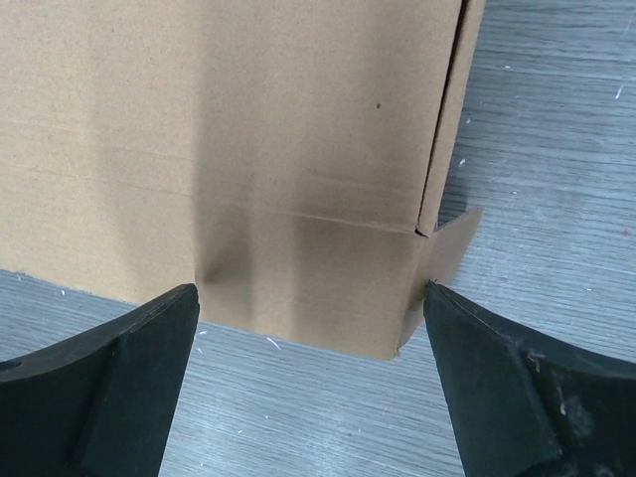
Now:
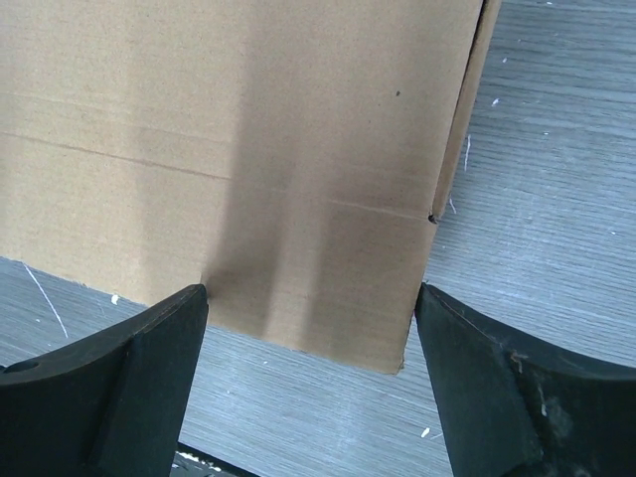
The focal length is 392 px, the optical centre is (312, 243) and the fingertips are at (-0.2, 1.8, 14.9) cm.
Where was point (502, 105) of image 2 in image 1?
[469, 165]
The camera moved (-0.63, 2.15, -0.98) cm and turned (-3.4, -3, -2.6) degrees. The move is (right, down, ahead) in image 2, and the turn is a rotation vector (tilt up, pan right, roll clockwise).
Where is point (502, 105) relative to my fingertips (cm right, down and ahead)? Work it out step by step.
Match in image 1: (469, 165)
Lens distortion: small
Without the rotation = (469, 165) rotated by (3.4, 3, 2.6) degrees = (500, 146)
Disparity in y = 146 - 105 = 41 px
Pixels from centre = 146 - 243 = -97 px
Depth = (focal length × move down - pixels from centre × move ahead) / disparity = (392 × 2.15 - (-97) × (-0.98)) / 41 = (842.8 - 95.06) / 41 = 747.74 / 41 = 18.2 cm
Right of the camera = (x - centre x) × depth / focal length = (502 - 312) × 18.2 / 392 = 8.8 cm
Down from the camera = (y - centre y) × depth / focal length = (105 - 243) × 18.2 / 392 = -6.4 cm
From the fingertips = (right, down, depth) - fingertips = (8.8, -6.4, 18.2) - (-0.2, 1.8, 14.9) = (9.0, -8.2, 3.3) cm
If I closed now, would that point be between the fingertips? no
